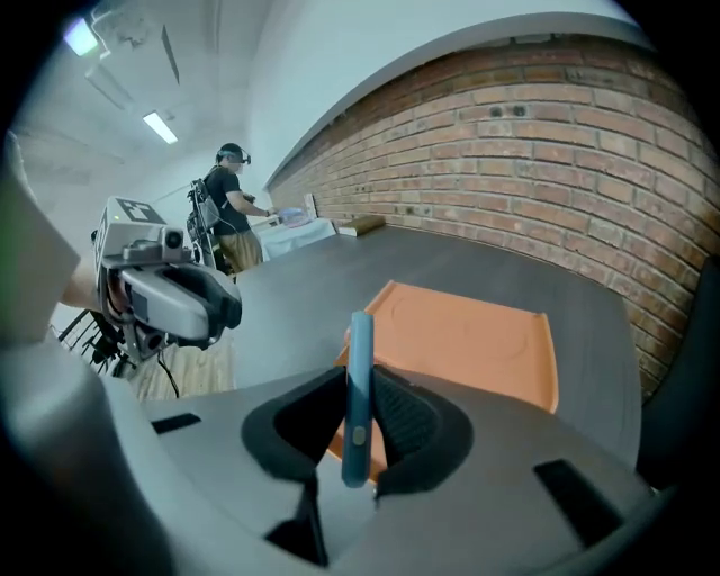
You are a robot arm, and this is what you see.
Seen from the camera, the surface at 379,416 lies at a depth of 9 centimetres.
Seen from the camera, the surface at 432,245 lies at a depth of 57 centimetres.
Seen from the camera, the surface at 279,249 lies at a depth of 124 centimetres.
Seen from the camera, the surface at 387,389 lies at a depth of 9 centimetres.
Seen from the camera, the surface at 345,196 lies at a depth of 109 centimetres.
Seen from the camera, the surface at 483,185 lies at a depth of 43 centimetres.
